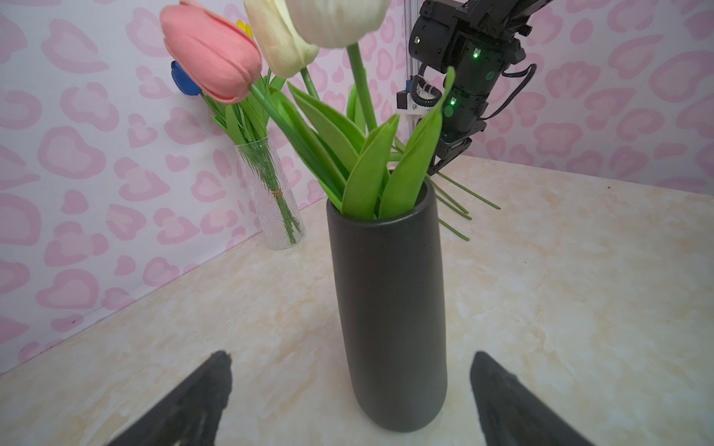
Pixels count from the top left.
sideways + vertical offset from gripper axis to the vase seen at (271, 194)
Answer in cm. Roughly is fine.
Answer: left 14 centimetres; down 8 centimetres
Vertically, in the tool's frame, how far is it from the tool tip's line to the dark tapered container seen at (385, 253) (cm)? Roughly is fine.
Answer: up 1 centimetre
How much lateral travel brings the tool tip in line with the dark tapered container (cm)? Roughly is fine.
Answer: right 2 centimetres
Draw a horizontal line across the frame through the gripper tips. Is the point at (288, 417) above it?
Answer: no
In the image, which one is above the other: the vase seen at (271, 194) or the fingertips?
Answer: the vase seen at (271, 194)
